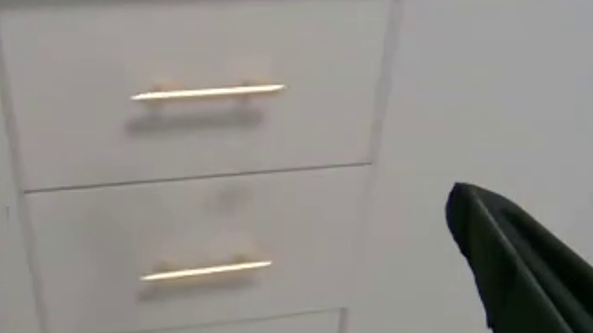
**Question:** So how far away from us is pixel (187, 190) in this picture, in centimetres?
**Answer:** around 69.5 cm

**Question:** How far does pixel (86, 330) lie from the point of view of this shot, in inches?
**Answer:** around 29.3 in

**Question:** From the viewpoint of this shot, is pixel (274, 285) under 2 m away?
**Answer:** yes

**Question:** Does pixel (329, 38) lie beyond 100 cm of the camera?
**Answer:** no

